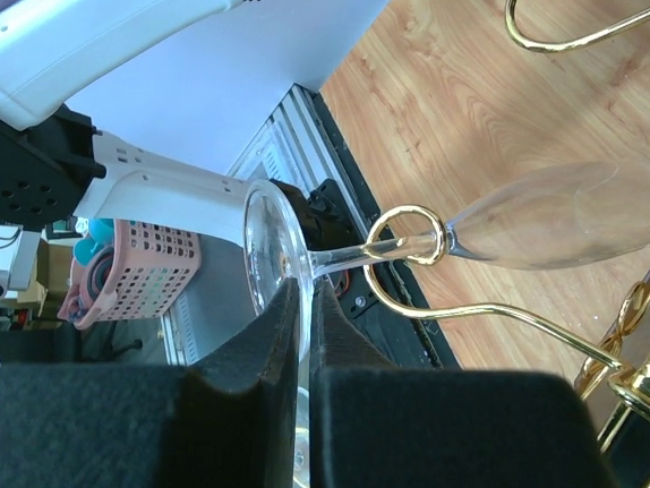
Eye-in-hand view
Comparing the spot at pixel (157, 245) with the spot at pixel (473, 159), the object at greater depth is the spot at pixel (157, 245).
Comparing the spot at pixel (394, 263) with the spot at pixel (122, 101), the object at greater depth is the spot at pixel (122, 101).
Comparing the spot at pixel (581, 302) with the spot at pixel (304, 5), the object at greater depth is the spot at pixel (304, 5).
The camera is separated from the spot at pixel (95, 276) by 0.832 m.
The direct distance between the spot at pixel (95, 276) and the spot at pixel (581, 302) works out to 0.797 m.
